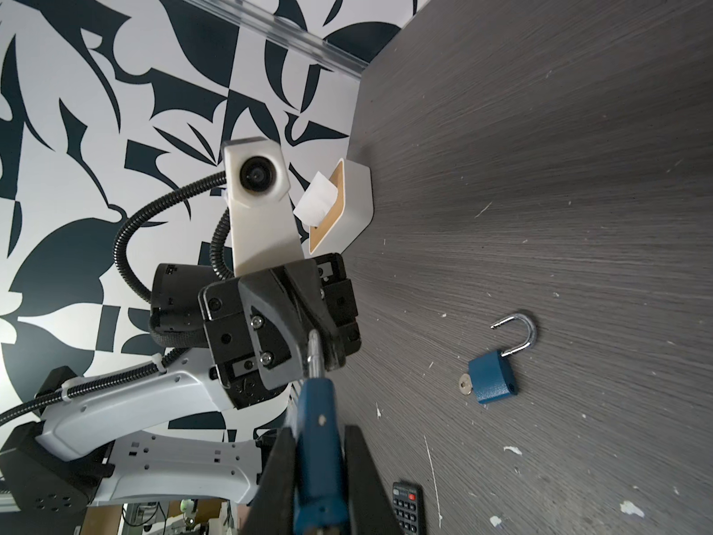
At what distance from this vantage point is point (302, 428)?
83 millimetres

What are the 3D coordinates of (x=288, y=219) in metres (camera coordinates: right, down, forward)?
(-0.044, -0.029, 0.187)

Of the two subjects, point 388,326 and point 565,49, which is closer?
point 565,49

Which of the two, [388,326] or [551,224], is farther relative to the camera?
[388,326]

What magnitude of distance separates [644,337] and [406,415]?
25.0cm

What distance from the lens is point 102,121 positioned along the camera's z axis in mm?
548

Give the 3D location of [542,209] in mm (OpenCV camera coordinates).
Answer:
(160, -47, 285)

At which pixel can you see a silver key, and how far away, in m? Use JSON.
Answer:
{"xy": [463, 383], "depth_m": 0.320}

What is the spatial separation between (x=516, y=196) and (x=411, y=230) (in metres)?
0.155

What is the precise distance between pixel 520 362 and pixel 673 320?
0.326ft

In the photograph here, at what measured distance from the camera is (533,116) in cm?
30.9

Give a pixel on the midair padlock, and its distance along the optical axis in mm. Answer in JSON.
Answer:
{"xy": [319, 440], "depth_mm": 80}

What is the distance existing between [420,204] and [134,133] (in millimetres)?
596

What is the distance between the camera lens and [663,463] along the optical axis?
19.6 cm

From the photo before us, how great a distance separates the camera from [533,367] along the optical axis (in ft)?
0.876

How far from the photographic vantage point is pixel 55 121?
0.513 meters

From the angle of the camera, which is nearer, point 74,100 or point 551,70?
point 551,70

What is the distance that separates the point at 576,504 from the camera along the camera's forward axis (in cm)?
22.6

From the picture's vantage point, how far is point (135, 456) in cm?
33.3
